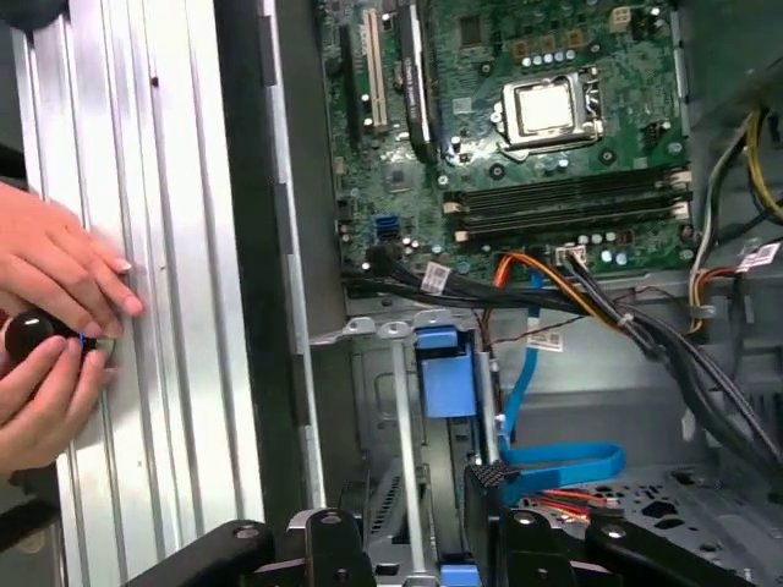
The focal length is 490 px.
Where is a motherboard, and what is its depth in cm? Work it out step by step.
Pixel: (498, 127)
Opposite edges: (332, 142), (687, 130)
Size in pixels = √((687 - 332)² + (142 - 130)²) = 355 px
Actual size ≈ 24.9 cm
Distance = focal length × actual size / size in pixels = 490 × 24.9 / 355 = 34.4 cm
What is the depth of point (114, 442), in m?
0.426
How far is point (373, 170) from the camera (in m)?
0.363
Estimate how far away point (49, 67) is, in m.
0.436
